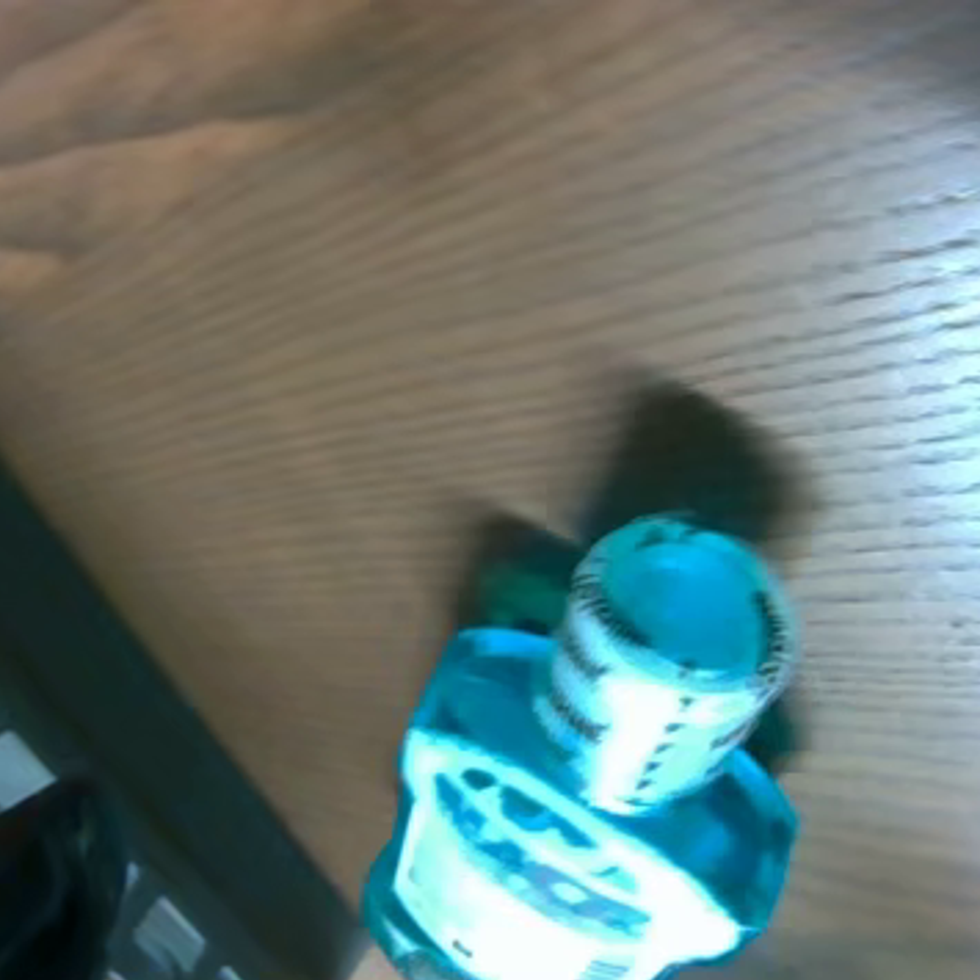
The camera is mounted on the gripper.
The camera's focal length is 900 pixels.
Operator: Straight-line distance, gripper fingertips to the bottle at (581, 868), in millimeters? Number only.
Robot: 58
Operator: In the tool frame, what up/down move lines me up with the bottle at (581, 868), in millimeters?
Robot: down: 45
